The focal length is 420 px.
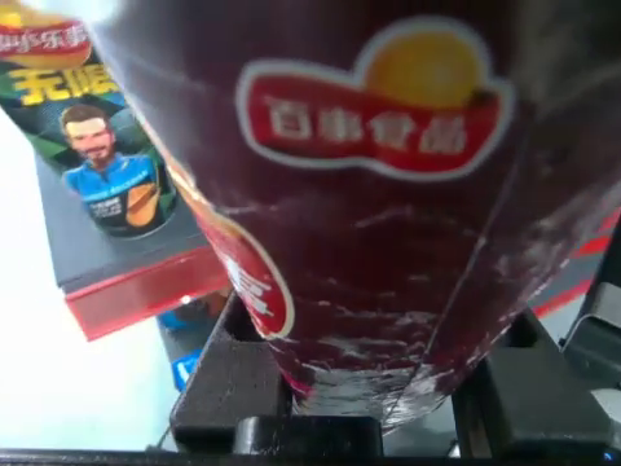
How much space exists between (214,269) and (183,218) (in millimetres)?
47

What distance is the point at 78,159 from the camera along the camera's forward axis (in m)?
0.262

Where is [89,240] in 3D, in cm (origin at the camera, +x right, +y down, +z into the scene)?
(-16.3, 0.5, 31.9)

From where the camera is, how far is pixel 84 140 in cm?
25.3

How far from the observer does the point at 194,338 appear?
69.9 centimetres

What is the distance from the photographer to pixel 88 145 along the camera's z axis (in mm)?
256

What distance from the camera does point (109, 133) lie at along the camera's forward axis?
255 mm

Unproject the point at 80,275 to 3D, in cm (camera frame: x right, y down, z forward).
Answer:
(-16.1, 3.0, 30.2)

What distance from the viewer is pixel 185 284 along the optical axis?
1.077 ft

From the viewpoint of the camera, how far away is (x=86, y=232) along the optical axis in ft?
1.057

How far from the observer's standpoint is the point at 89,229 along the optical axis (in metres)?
0.324

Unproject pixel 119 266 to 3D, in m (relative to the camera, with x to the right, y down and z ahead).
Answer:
(-0.136, 0.024, 0.308)

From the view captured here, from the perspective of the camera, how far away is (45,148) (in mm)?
248

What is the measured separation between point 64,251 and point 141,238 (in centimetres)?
5.4
